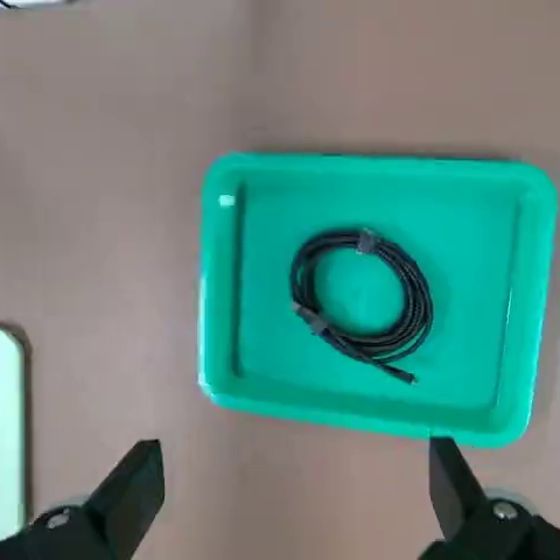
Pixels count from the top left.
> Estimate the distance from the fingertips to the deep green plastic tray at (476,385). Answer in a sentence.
The straight-line distance between the gripper tips and the deep green plastic tray at (476,385) is 33.5 cm.
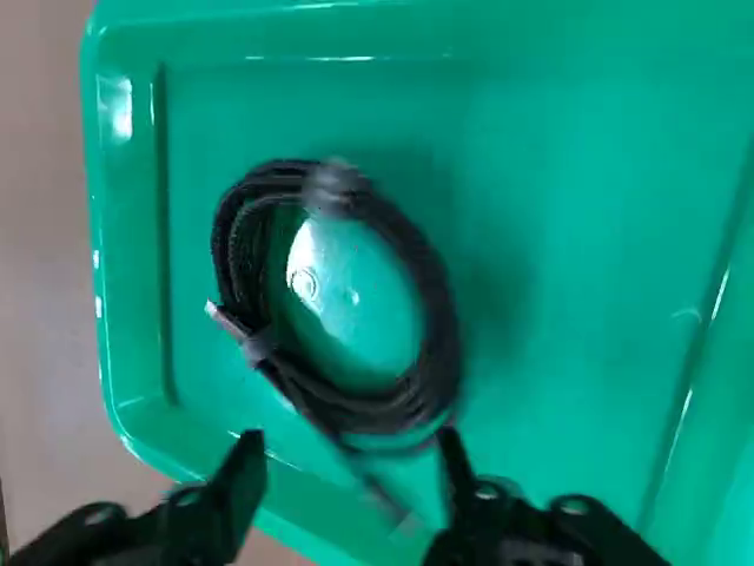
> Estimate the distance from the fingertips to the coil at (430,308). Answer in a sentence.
The straight-line distance between the gripper tips and the coil at (430,308) is 5.7 cm.
